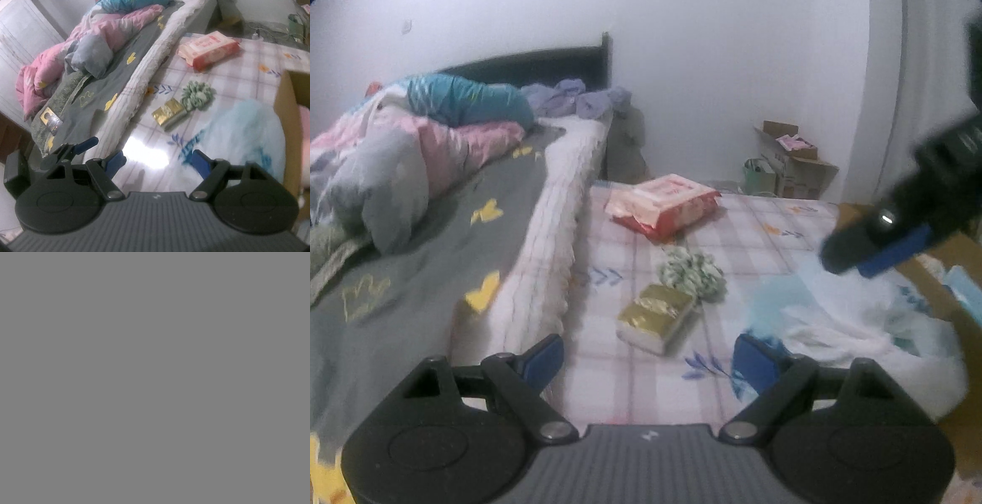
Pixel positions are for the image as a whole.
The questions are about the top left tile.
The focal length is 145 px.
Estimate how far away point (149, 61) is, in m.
0.468
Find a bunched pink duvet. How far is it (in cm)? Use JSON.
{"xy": [48, 68], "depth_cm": 77.0}
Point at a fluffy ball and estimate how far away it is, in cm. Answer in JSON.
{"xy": [197, 95], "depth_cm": 36.1}
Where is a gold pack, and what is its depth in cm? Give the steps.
Position in the image: (170, 113)
Endpoints: (156, 122), (181, 104)
Span in pixels = sqrt((181 - 156)**2 + (122 - 104)**2) = 31 px
Actual span ~ 7.7 cm
Depth = focal length * actual span / span in pixels = 145 * 7.7 / 31 = 36.0 cm
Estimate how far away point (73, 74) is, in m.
0.670
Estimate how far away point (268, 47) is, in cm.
36.2
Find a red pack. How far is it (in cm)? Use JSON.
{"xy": [209, 48], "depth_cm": 40.1}
